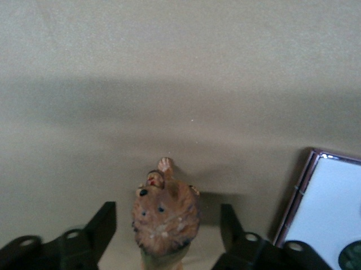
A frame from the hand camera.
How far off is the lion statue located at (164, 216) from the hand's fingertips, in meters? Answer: It's 0.081 m.
